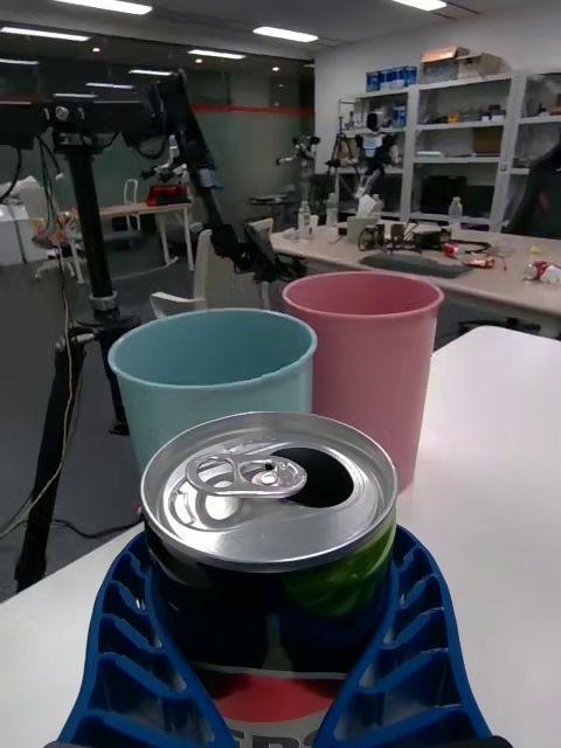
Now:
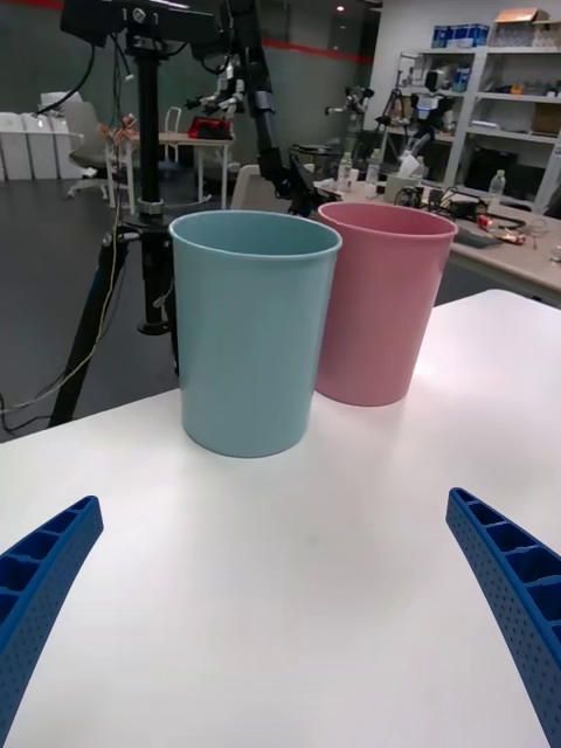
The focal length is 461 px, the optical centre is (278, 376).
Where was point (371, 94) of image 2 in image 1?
[317, 140]
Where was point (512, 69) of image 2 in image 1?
[445, 101]
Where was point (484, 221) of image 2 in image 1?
[450, 249]
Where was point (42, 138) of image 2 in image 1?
[4, 226]
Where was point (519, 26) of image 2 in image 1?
[443, 63]
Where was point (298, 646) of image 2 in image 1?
out of view
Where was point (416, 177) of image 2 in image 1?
[375, 214]
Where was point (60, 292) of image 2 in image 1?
[34, 379]
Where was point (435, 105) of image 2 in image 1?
[380, 143]
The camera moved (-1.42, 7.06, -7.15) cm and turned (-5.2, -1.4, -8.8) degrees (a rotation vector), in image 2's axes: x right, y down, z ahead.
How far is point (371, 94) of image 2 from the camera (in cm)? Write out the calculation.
In image 1: (317, 140)
Lens distortion: small
Corrected for the turn = (317, 140) rotated by (5.2, 1.4, 8.8) degrees = (372, 94)
Shift in x = 372 - 371 = 1 px, too small to triangulate
Depth by eye: about 681.9 cm
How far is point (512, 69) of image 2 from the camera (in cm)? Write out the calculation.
In image 1: (445, 101)
Lens distortion: small
Corrected for the turn = (445, 101) rotated by (5.2, 1.4, 8.8) degrees = (515, 70)
Shift in x = 515 - 512 = 3 px, too small to triangulate
Depth by eye: about 620.2 cm
